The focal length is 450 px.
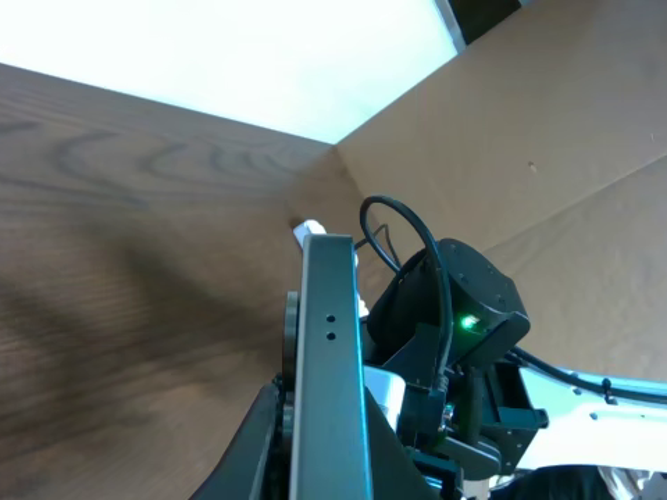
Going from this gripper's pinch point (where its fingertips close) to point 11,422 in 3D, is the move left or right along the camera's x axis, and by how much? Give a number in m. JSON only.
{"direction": "left", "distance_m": 0.201}

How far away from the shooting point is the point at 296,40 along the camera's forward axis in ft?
2.13

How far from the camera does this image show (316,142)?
105.3 cm

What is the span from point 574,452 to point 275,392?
27.9cm

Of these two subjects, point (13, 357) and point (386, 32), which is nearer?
point (13, 357)

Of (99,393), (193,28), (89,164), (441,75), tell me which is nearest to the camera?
(99,393)

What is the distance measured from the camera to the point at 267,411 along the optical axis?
8.0 cm

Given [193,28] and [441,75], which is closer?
[193,28]

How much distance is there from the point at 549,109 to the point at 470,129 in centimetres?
16.2

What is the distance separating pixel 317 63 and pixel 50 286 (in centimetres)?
55.0

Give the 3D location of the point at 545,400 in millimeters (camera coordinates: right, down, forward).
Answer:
(133, 94, 282)

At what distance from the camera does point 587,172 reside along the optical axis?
921mm

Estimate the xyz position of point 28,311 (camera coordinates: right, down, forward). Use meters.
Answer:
(-0.221, 0.045, 0.322)

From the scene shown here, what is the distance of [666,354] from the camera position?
0.90m

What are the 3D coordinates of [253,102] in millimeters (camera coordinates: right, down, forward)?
(-131, -243, 741)

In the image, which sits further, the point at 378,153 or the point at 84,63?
the point at 378,153

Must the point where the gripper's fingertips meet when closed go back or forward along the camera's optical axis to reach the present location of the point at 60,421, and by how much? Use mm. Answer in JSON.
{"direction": "forward", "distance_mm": 208}

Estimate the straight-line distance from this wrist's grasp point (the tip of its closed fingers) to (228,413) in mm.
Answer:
369

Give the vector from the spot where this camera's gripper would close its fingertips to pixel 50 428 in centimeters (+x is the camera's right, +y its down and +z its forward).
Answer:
(-18.7, 8.5, 20.1)

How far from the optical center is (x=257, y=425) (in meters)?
0.07

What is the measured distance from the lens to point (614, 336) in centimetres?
93.8

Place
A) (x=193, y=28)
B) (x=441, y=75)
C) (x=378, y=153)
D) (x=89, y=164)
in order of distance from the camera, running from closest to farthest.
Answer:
(x=89, y=164) < (x=193, y=28) < (x=441, y=75) < (x=378, y=153)

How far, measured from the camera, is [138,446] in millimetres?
340

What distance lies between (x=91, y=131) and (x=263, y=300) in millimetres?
269

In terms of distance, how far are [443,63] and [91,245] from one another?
880 mm

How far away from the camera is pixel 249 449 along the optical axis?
0.222 feet

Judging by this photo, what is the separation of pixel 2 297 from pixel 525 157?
94.8 cm
